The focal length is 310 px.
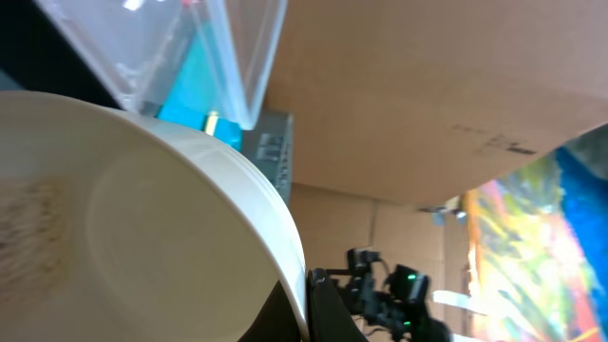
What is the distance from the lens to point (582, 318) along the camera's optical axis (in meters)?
1.229

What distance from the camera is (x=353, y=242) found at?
1.253 metres

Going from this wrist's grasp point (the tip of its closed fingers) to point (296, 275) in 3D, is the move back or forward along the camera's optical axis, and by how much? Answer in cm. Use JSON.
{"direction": "back", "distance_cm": 1.9}

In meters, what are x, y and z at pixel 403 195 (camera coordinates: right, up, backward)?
(0.384, -0.091, -1.204)

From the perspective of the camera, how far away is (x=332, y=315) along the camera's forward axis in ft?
0.209

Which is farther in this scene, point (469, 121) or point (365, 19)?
point (469, 121)

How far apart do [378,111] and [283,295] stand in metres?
0.702

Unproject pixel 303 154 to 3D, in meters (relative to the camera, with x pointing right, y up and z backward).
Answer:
(-0.004, 0.058, -1.019)

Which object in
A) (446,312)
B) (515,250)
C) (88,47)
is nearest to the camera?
(88,47)

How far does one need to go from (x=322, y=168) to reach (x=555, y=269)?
1090mm

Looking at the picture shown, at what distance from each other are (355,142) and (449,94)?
0.299 m

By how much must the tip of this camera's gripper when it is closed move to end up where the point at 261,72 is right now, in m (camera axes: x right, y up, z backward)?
(-0.038, 0.125, -0.187)

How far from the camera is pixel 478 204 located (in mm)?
1341

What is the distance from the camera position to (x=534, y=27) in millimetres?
462

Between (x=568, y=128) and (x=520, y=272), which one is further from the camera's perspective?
(x=520, y=272)

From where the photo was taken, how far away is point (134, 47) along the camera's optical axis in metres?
0.243

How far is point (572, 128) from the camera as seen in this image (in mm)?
659

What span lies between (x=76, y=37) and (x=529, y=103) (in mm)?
725

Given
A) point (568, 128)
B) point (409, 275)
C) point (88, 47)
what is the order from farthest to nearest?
1. point (568, 128)
2. point (409, 275)
3. point (88, 47)

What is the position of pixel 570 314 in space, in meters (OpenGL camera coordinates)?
(1.069, -0.575, -1.229)

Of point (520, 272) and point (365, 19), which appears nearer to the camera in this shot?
point (365, 19)

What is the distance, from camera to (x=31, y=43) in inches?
6.22

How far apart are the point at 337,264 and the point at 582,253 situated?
106.9 cm

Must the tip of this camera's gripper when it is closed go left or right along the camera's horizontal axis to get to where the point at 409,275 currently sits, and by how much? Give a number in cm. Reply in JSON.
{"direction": "right", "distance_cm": 20.7}

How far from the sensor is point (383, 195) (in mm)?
1240

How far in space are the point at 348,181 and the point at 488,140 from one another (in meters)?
0.525

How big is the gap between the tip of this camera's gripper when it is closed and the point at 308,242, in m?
1.166
